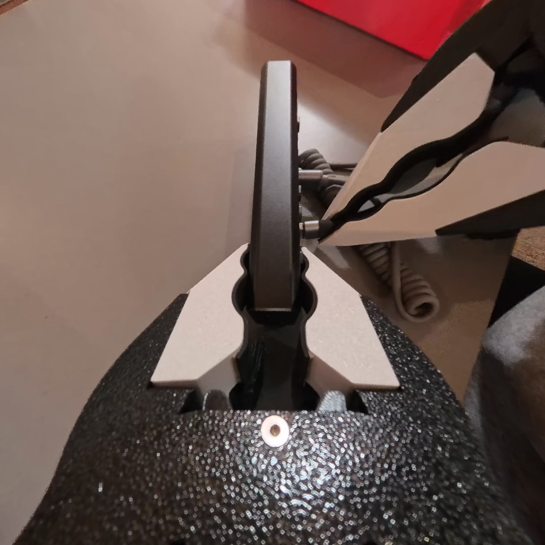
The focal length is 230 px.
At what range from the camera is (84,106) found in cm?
21.6

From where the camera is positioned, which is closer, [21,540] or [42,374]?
[21,540]

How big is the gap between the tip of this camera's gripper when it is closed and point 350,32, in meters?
0.283

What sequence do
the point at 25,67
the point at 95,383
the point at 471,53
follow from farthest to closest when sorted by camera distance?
the point at 25,67 → the point at 95,383 → the point at 471,53

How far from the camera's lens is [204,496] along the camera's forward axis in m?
0.041

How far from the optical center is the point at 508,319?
227 mm

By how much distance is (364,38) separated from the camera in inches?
9.79

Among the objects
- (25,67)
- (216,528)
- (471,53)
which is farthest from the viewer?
(25,67)

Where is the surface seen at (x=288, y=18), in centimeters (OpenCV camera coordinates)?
(1.9, -29.4, 26.4)

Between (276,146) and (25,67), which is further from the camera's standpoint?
(25,67)

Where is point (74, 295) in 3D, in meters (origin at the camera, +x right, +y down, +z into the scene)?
(-0.131, 0.015, 0.151)

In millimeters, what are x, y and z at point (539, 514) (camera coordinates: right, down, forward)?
(212, 192, 182)

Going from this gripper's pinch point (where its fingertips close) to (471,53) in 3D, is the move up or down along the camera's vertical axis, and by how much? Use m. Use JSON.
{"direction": "up", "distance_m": 0.075}

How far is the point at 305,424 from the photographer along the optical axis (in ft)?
0.166

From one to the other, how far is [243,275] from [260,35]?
0.302 metres

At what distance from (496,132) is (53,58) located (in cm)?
39.6

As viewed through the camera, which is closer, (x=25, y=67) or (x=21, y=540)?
(x=21, y=540)

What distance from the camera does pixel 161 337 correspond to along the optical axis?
0.076m

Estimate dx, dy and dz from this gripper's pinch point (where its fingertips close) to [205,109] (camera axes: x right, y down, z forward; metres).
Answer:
(-0.063, -0.137, 0.060)

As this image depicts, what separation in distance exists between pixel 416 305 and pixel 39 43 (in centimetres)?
45.0

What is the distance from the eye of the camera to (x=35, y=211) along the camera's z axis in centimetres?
17.5

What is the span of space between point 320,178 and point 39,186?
221 mm

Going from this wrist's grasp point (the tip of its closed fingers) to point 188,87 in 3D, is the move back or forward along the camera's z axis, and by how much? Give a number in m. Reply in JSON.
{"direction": "forward", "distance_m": 0.071}

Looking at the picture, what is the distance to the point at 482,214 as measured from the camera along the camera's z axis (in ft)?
0.315

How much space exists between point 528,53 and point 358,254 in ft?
0.352

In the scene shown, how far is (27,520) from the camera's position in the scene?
0.366ft
